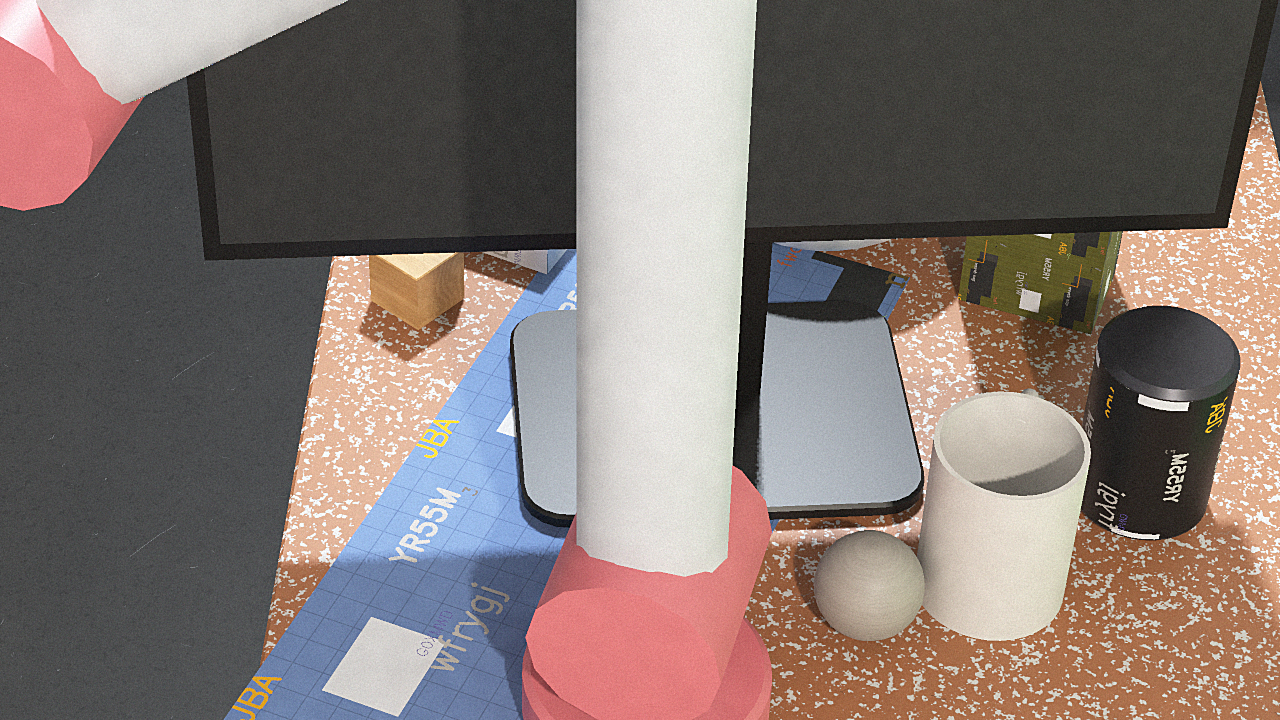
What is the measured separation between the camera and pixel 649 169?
1103 millimetres

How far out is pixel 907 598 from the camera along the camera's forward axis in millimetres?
1385

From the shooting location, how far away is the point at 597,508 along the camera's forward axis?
1.25m

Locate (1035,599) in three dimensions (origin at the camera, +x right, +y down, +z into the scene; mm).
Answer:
(202, 122, 1405)

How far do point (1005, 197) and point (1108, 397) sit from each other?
11.8cm

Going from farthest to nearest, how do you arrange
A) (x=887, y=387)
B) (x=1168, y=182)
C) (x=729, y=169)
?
(x=887, y=387) > (x=1168, y=182) > (x=729, y=169)

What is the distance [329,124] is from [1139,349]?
0.43 meters

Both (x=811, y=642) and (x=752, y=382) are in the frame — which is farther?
(x=752, y=382)

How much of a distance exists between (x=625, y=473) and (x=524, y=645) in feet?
0.71

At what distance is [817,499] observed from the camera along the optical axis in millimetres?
1478

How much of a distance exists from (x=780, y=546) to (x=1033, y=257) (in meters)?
0.25

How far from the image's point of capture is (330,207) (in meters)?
1.41

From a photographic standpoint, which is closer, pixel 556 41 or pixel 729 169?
pixel 729 169

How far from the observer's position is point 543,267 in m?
1.62

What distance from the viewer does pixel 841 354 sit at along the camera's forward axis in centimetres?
156.5

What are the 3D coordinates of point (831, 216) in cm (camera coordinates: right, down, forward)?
(10.1, -7.5, 144.3)

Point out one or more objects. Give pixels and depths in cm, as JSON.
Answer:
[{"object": "monitor", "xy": [825, 163], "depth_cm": 141.9}, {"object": "mug", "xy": [997, 538], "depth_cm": 137.0}]

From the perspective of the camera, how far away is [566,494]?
1.48m
